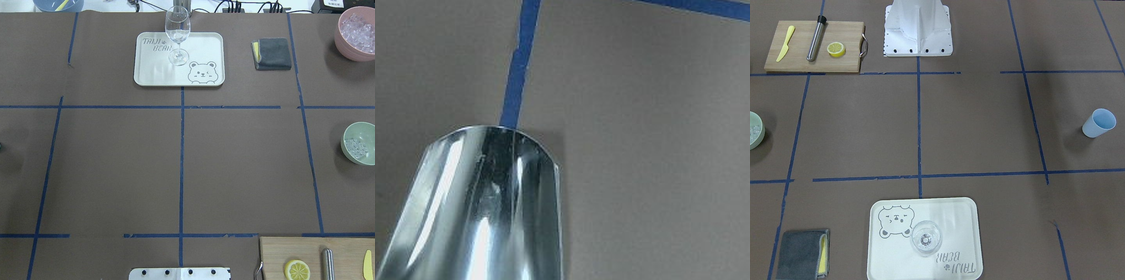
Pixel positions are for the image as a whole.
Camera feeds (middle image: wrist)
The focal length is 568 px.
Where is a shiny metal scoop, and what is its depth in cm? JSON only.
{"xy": [477, 262], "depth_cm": 29.0}
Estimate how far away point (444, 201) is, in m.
0.298
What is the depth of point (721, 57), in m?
0.327
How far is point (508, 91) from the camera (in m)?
0.320
